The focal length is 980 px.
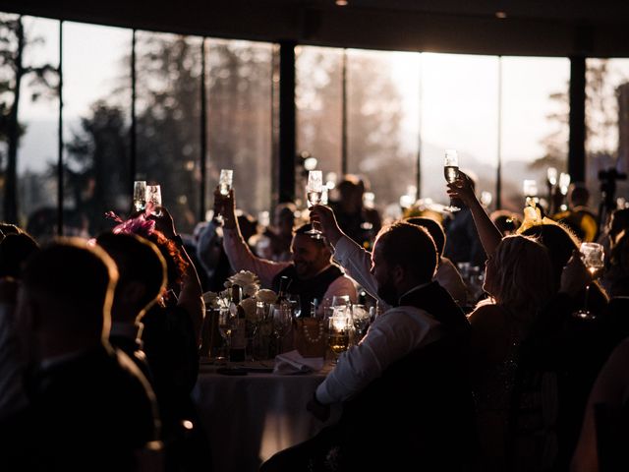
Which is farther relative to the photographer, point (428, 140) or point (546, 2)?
point (428, 140)

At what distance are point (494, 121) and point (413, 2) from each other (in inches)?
127

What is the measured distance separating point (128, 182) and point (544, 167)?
6.19 meters

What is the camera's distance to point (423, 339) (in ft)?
11.8

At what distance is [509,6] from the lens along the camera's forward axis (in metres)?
12.5

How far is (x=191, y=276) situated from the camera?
13.8ft

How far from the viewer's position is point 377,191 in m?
15.1

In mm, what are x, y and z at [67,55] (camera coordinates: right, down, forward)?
(-3144, -2294, 12438)

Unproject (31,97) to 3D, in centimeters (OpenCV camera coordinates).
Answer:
(-352, -172, 1217)

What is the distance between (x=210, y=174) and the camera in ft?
46.3

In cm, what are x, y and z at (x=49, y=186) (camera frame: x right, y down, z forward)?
(-351, -66, 1297)

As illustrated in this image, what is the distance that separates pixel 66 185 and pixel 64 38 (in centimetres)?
198

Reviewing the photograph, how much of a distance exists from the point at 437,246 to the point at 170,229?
155 cm

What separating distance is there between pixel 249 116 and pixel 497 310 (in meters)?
10.7

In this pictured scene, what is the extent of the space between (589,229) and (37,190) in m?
7.47

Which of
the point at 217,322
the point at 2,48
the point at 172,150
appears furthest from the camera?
the point at 172,150

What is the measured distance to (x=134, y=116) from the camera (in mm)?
13328

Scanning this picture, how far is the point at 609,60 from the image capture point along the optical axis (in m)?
14.8

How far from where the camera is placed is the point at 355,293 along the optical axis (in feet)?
19.2

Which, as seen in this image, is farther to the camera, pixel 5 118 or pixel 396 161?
pixel 396 161

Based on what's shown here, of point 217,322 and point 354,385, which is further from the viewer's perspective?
point 217,322

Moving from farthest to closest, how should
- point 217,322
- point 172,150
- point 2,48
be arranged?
point 172,150
point 2,48
point 217,322

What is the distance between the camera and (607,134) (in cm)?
1495
